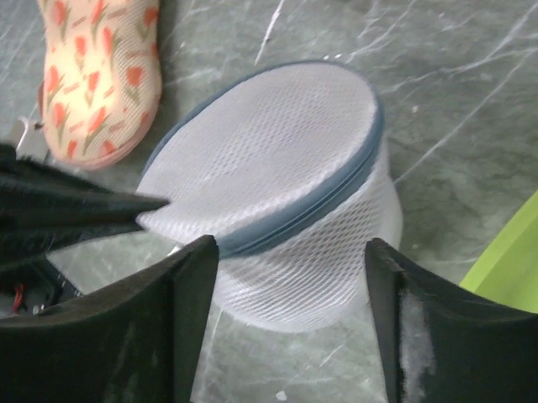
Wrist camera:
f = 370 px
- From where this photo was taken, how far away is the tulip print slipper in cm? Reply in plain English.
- The camera is separated from the tulip print slipper by 39.1 centimetres.
